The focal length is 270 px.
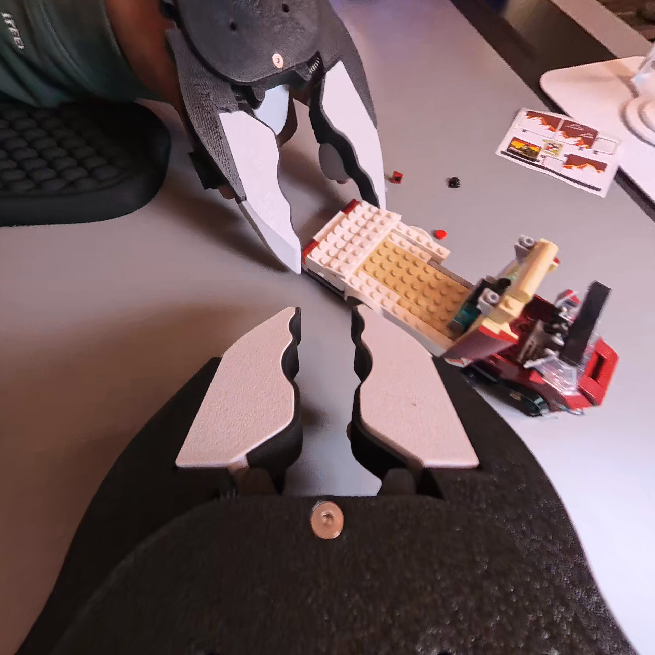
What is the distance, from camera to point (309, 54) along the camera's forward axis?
144 millimetres

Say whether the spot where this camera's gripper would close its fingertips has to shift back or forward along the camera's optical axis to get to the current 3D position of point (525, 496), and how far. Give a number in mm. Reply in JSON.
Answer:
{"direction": "back", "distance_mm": 88}

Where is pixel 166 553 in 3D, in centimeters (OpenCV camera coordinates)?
(-2.6, 3.7, 4.5)

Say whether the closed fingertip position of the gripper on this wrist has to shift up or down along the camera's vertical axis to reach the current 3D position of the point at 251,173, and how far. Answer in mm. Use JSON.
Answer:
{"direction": "up", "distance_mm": 75}

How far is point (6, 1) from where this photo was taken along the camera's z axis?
0.539ft

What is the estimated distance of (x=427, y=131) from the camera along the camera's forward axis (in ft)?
0.863

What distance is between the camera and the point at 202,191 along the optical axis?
228mm

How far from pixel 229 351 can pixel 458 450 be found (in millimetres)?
75

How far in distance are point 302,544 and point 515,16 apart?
22.96 inches

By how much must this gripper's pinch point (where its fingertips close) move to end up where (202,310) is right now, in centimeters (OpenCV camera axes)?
(-8.5, -0.3, 4.4)

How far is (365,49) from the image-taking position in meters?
0.313

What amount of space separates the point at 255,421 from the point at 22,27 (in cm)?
29.0

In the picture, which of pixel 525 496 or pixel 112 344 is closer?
pixel 525 496

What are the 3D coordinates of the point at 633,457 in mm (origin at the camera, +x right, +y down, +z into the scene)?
(177, 75, 159)

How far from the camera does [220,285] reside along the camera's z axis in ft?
0.640

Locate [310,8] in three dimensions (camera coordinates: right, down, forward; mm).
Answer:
(-9, -162, 140)

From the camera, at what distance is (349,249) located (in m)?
0.180

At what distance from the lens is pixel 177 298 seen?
0.191 metres

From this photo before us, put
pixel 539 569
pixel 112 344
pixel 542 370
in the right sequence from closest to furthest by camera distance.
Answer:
pixel 539 569 → pixel 542 370 → pixel 112 344

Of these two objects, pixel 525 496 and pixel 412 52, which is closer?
pixel 525 496

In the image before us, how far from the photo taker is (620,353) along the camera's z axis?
183 millimetres

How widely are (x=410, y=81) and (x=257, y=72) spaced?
242 millimetres

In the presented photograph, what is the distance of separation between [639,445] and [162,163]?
0.388 m

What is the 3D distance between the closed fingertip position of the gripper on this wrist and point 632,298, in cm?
22.9

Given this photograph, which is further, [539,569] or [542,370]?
[542,370]

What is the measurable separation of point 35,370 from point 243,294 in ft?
0.436

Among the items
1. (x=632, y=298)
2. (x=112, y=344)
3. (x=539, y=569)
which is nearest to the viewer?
(x=539, y=569)
